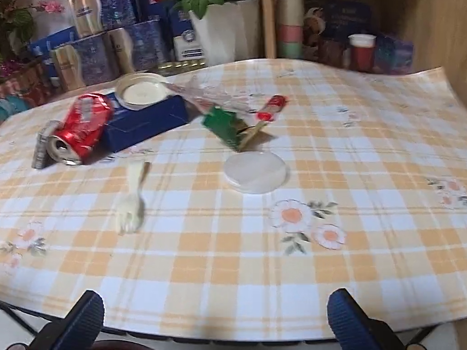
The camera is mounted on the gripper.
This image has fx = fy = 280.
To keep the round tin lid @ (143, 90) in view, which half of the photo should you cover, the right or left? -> Right
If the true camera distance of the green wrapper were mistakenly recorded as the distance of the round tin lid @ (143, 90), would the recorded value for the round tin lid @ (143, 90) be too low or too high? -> Too low
